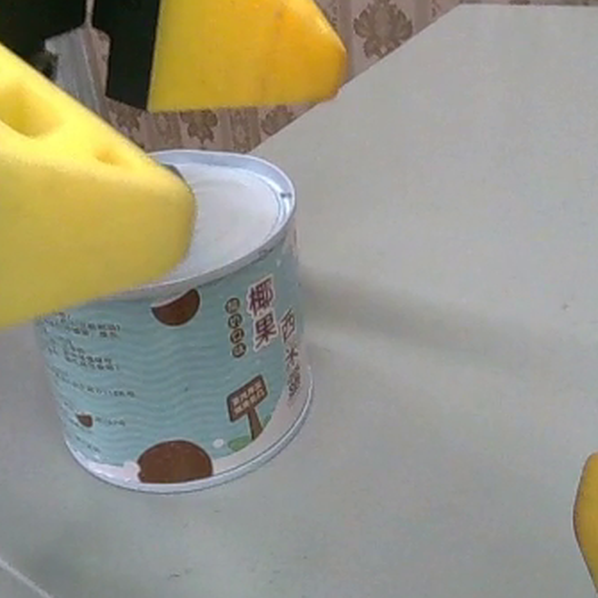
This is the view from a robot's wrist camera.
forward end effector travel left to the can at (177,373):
61 mm
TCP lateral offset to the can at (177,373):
11 mm to the left
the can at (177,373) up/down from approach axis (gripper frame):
27 mm down
